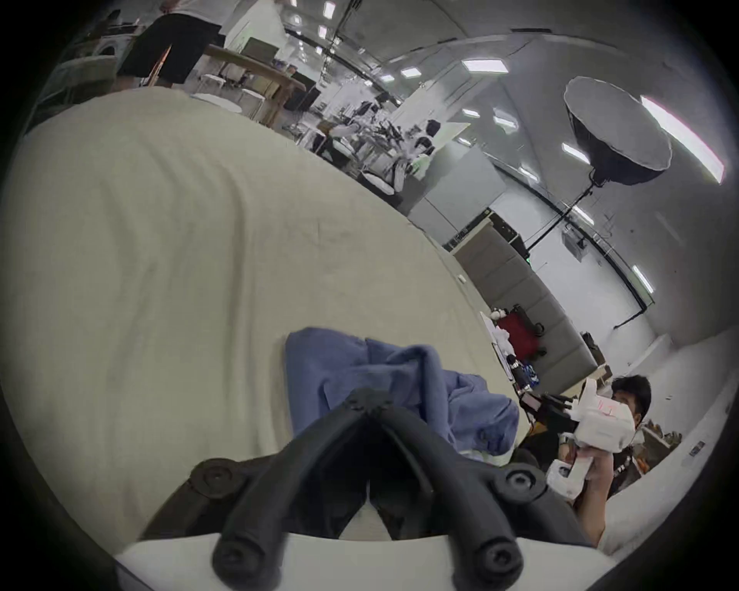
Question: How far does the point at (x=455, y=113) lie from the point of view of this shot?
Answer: 420.9 centimetres.

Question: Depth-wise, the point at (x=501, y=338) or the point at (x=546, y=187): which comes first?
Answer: The point at (x=501, y=338).

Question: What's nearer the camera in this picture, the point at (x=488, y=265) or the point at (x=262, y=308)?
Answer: The point at (x=262, y=308).

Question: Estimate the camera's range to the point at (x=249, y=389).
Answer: 14.6 centimetres.

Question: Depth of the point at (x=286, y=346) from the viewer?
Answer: 19.4 centimetres.

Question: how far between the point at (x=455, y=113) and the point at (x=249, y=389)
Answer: 681.4 centimetres.

